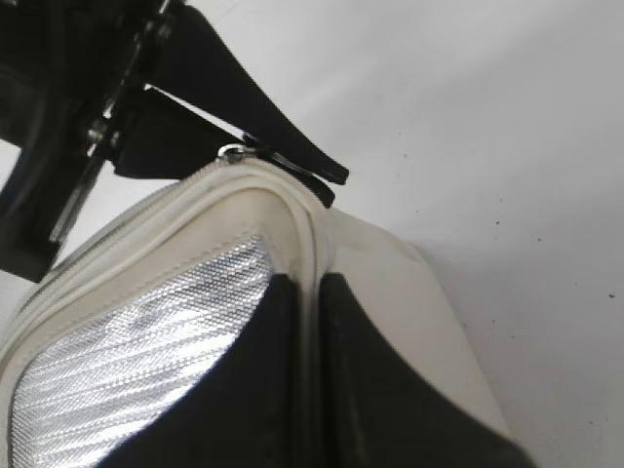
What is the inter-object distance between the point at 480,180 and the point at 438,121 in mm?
38

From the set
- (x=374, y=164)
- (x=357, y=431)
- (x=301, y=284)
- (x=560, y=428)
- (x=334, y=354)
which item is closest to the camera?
(x=357, y=431)

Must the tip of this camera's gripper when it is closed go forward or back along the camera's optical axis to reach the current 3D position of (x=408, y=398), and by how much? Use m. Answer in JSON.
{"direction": "back", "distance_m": 0.051}

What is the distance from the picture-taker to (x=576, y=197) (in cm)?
20.2

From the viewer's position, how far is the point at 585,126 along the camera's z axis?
0.207 meters

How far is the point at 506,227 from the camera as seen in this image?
213mm

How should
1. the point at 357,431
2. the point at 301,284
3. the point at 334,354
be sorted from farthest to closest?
the point at 301,284
the point at 334,354
the point at 357,431

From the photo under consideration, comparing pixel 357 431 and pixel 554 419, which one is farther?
pixel 554 419

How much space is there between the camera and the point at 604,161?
20.1 centimetres

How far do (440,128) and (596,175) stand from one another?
0.071m

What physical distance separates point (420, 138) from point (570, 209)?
75 mm

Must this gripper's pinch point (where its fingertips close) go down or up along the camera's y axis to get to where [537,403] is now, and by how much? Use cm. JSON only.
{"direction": "down", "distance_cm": 4.9}

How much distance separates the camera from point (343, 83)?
0.270 m

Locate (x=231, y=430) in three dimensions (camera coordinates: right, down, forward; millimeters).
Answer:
(-11, 28, 62)

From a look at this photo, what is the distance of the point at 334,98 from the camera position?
0.887 feet

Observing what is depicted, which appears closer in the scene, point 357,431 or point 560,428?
point 357,431

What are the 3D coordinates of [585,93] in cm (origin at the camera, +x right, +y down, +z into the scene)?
(11.8, -5.4, 21.0)

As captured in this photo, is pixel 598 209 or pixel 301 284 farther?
pixel 598 209

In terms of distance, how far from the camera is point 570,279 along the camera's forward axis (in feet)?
0.647

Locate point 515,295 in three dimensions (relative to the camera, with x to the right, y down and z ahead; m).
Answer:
(0.086, 0.034, 0.205)

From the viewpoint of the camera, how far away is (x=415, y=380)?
2.96 inches

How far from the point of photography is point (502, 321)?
0.205 m

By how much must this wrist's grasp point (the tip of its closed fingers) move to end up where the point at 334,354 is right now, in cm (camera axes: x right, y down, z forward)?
(0.5, -0.1, -3.7)

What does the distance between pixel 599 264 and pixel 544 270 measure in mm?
20

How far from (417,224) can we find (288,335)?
0.153m

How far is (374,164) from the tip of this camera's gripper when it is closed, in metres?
0.142

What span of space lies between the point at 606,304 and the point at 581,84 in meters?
0.095
